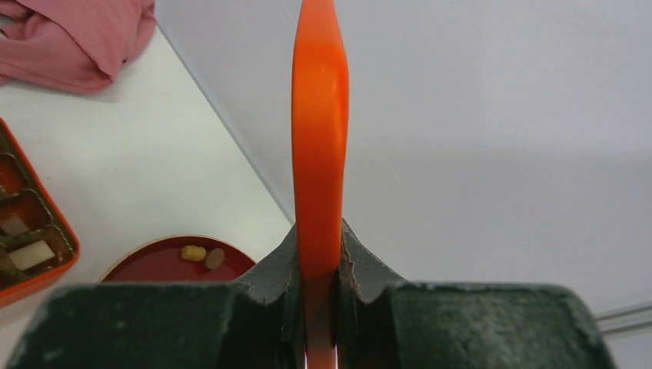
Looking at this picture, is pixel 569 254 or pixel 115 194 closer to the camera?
pixel 115 194

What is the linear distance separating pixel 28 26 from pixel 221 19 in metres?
0.305

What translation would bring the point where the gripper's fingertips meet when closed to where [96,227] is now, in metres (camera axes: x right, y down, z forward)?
(-0.278, 0.035, 0.256)

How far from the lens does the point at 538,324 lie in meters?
0.032

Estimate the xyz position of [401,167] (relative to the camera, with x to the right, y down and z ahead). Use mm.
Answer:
(141, -32, 605)

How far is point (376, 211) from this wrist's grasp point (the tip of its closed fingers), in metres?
0.510

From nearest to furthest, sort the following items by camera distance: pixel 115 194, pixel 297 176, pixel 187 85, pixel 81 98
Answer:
pixel 297 176 → pixel 115 194 → pixel 81 98 → pixel 187 85

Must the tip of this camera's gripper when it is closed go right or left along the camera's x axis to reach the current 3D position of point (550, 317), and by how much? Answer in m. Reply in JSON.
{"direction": "right", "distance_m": 0.024}

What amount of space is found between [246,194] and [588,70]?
0.577 m

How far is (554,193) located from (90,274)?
659 millimetres

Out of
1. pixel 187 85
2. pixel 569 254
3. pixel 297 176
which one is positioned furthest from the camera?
pixel 187 85

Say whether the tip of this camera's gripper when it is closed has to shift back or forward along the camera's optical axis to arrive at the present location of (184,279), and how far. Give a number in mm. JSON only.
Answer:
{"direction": "forward", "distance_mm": 303}

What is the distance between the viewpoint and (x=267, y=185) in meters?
0.706

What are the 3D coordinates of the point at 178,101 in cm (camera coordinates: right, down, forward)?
(-27.2, -15.8, 61.9)

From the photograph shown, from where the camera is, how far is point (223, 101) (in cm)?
69.9

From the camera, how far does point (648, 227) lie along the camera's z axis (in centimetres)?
49.4

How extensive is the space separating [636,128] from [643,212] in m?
0.128

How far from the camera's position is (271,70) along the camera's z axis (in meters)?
0.637

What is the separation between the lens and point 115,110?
0.507 metres

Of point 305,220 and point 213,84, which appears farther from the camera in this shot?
point 213,84

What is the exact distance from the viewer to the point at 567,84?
478 millimetres

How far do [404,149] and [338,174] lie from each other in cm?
54.1

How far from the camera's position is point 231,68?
66.7 centimetres

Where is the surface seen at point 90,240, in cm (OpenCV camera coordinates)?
(-28.0, 6.5, 39.4)

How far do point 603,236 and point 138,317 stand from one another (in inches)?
26.42

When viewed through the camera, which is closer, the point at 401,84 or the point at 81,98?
the point at 81,98

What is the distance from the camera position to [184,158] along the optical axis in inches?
22.20
